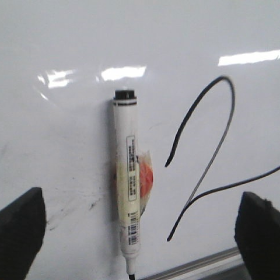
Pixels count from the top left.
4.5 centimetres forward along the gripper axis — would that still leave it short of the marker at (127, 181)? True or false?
true
